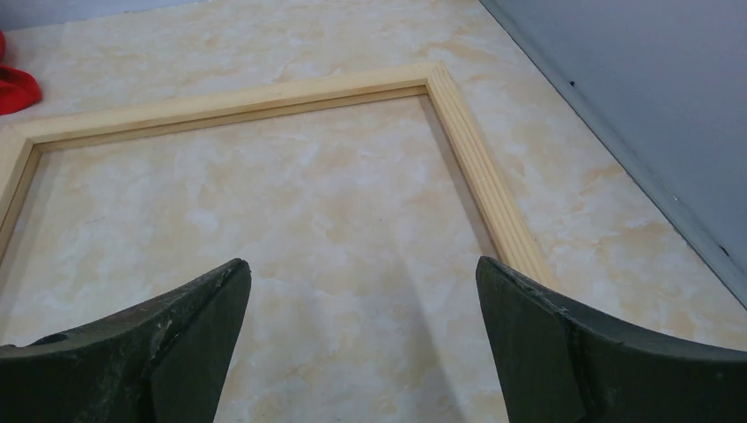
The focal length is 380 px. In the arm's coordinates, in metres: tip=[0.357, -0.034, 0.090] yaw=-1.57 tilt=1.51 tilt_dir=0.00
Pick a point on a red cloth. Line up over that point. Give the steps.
Red cloth: pixel (19, 87)
Going straight down, the gripper lands at: (369, 335)
Gap right in the picture ~ -0.293 m
Gap up in the picture ~ 0.202 m
Picture right, in the arm's axes = (cos(yaw), sin(yaw)) = (cos(-1.57), sin(-1.57)) = (0.001, -1.000)
Picture up, in the arm's axes = (-sin(yaw), cos(yaw)) = (1.000, 0.001)
Move = gap right * picture right + gap up * picture up = -0.293 * (0.001, -1.000) + 0.202 * (1.000, 0.001) = (0.202, 0.293) m
New position = tip + move = (0.357, -0.034) + (0.202, 0.293) = (0.559, 0.259) m
Distance to move = sqrt(0.202**2 + 0.293**2) = 0.356 m
Already lined up (within 0.02 m)? 0.356 >= 0.02, so no
